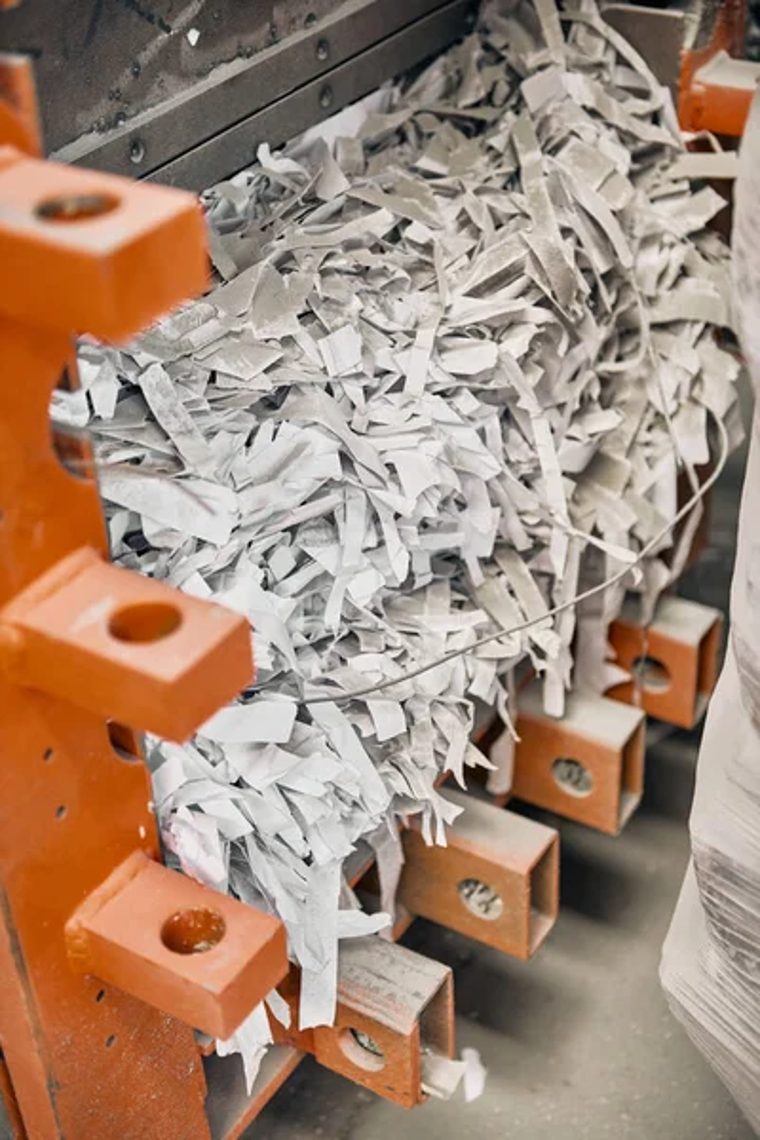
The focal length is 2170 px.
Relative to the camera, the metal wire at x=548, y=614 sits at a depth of 2.8 m.
